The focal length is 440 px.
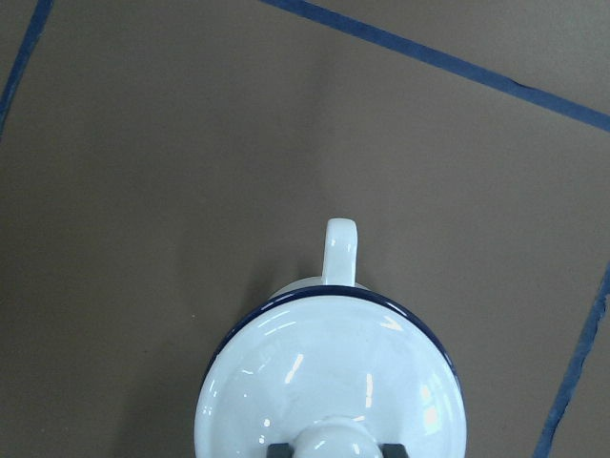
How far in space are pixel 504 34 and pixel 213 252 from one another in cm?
23.1

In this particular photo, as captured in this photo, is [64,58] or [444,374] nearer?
[444,374]

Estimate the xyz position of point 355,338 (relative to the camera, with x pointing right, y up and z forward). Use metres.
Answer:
(0.019, -0.041, 0.169)

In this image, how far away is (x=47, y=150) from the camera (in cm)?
28.6

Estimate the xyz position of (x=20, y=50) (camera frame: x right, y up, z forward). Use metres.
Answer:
(-0.185, 0.117, 0.286)

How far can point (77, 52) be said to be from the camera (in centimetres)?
28.5

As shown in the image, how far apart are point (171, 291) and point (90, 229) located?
2.60 inches

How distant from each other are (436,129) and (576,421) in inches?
8.16

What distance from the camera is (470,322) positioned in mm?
282

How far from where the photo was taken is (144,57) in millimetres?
284

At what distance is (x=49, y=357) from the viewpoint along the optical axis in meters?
0.29

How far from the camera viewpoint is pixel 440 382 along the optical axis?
173mm

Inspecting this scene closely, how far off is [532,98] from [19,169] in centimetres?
33.2

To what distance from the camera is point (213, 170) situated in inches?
11.19

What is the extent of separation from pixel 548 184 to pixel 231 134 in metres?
0.20

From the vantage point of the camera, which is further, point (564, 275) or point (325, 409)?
point (564, 275)

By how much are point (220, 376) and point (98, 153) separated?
0.18 metres

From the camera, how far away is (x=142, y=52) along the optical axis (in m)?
0.28

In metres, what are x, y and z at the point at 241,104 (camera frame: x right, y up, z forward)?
(-0.041, 0.081, 0.284)

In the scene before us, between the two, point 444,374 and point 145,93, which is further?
point 145,93

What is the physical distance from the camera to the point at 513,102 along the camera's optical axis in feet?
0.92
